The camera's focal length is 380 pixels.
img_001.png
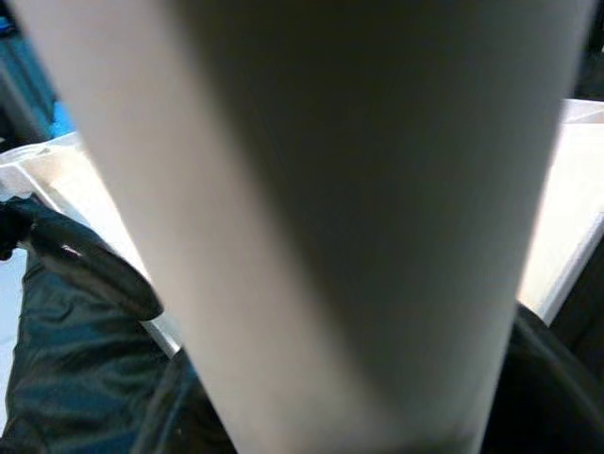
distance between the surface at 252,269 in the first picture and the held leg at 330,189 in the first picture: 1.6 centimetres
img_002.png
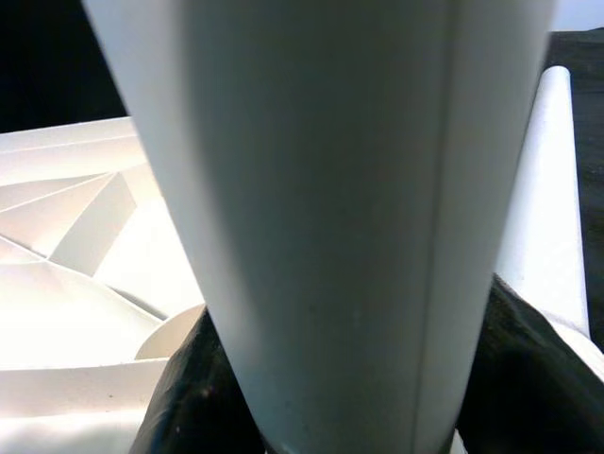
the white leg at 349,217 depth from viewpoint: 4.6 centimetres
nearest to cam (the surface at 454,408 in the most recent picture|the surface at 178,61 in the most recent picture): the surface at 178,61 in the most recent picture
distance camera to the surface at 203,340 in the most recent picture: 6.5 centimetres
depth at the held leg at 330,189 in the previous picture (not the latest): 4.5 centimetres
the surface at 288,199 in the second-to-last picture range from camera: 4.6 centimetres
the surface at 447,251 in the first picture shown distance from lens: 5.3 centimetres
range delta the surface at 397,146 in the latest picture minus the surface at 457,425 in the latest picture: -2.3 centimetres
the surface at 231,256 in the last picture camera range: 5.3 centimetres
